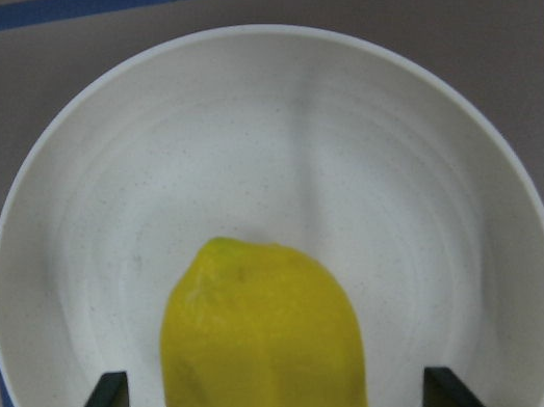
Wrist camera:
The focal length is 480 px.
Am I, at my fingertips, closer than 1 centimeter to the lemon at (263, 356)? no
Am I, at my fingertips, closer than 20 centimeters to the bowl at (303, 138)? yes
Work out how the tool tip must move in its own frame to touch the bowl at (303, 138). right by 1.3 centimeters / up by 8.0 centimeters / forward by 2.9 centimeters
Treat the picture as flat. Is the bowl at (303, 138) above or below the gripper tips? above
